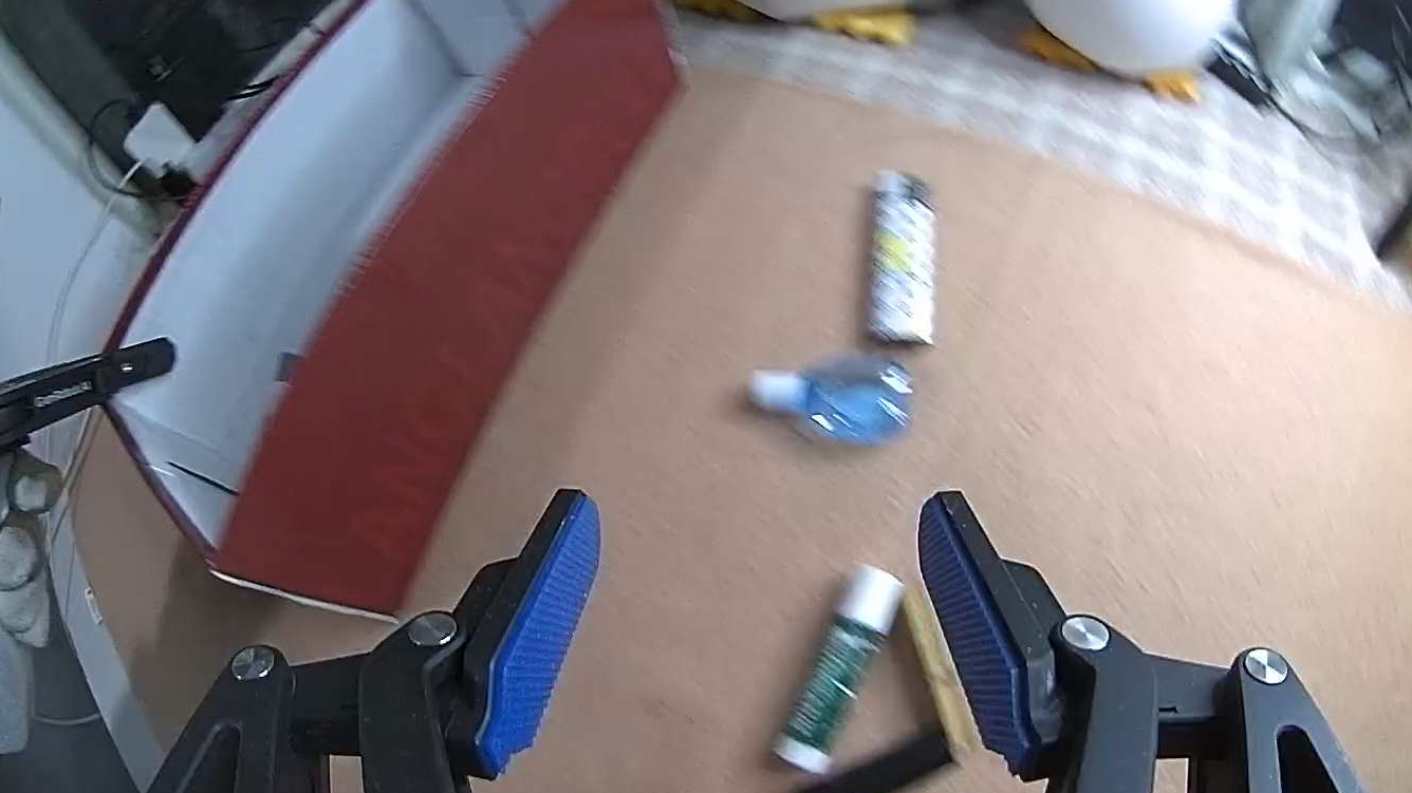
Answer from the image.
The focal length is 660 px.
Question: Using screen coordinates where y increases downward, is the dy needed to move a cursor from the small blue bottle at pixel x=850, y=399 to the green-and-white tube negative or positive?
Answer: Positive

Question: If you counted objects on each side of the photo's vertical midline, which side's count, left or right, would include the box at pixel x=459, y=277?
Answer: Left

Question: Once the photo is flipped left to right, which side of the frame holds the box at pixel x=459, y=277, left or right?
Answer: Right

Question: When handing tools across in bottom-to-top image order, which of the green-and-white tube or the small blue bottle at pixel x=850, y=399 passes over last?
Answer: The small blue bottle

